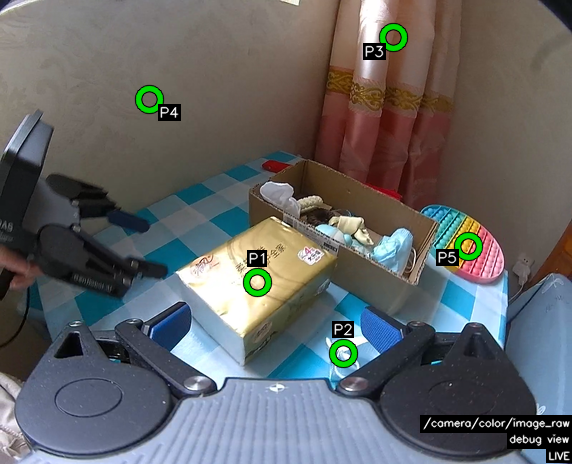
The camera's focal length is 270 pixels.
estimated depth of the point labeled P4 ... 309mm
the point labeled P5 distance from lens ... 383mm
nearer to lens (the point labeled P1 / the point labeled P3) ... The point labeled P1
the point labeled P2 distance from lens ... 205mm
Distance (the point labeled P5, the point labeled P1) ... 389mm
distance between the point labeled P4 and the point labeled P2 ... 400mm
